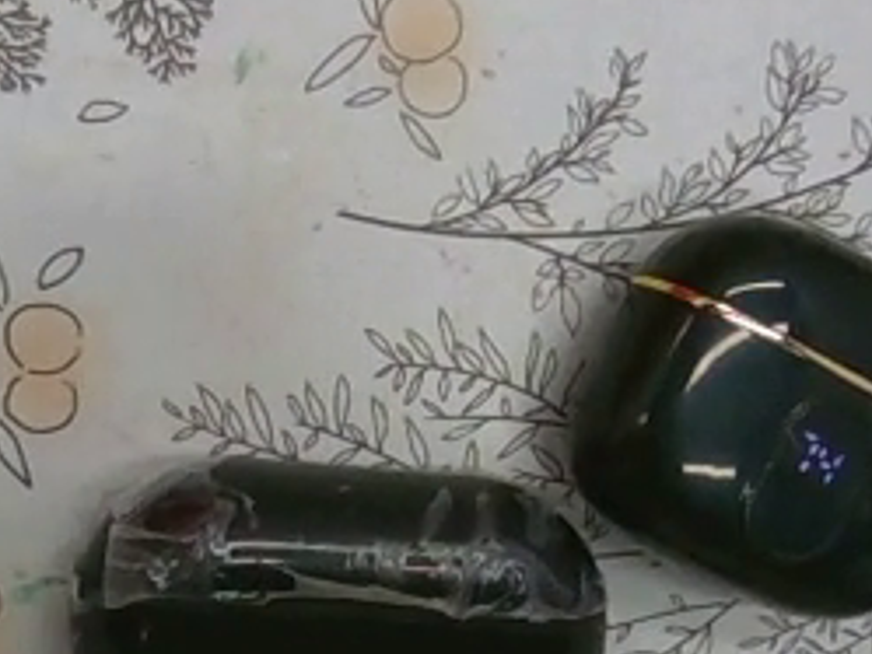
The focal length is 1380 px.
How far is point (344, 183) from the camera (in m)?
0.173
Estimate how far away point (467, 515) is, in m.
0.164
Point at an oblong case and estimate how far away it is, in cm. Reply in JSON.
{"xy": [341, 620], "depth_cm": 15.9}
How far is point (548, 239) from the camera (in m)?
0.179
